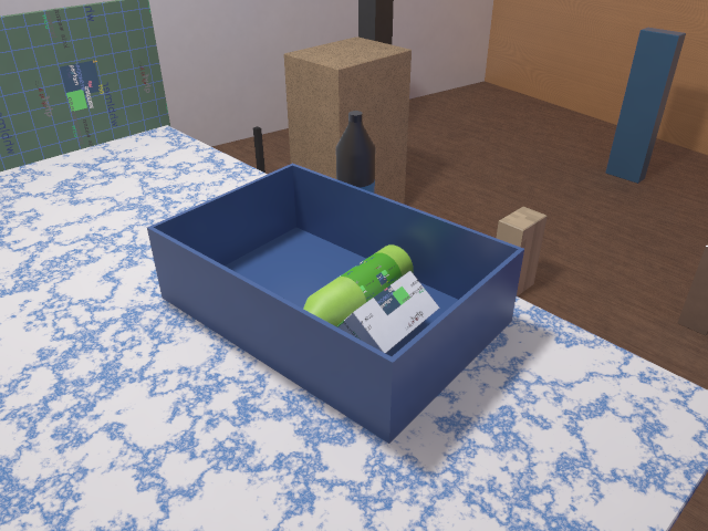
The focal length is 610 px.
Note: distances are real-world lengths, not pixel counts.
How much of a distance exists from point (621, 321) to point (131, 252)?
2073 millimetres

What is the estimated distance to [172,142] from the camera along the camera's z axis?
2003 mm

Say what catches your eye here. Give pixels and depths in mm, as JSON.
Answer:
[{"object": "box", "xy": [391, 313], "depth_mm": 1097}, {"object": "bottle", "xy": [358, 284], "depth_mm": 1170}]

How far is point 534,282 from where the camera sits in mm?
2867

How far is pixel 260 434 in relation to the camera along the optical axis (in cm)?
97.1

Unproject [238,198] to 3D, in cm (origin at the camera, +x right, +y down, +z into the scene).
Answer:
(-25.3, -14.7, 133.5)

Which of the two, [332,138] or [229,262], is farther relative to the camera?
[332,138]

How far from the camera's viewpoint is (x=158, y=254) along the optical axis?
1203mm

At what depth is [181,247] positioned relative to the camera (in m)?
1.13

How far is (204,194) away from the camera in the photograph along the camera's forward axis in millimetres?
1684

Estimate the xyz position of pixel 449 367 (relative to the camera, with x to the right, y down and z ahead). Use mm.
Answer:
(163, 175, 1039)

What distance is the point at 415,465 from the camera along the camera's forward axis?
921 millimetres

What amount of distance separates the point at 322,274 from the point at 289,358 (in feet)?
1.10

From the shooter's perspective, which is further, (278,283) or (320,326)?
(278,283)

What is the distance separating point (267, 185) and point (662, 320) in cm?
201.1

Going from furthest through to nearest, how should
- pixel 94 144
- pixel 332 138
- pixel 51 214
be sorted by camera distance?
pixel 332 138, pixel 94 144, pixel 51 214

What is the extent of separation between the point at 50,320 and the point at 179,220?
0.32 meters

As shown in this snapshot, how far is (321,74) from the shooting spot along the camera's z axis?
9.108ft
